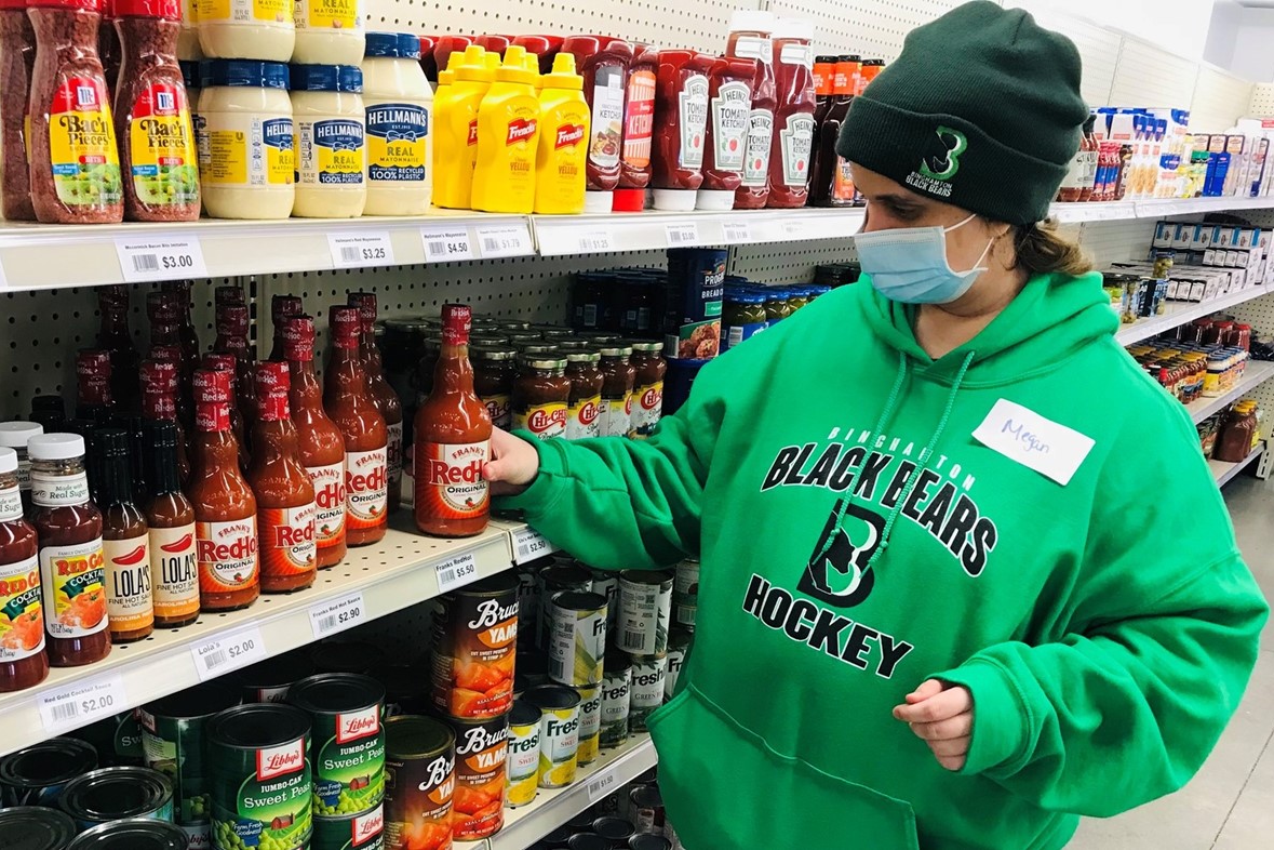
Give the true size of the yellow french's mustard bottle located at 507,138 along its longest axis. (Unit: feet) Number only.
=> 0.6
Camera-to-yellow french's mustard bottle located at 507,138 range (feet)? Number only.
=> 4.7
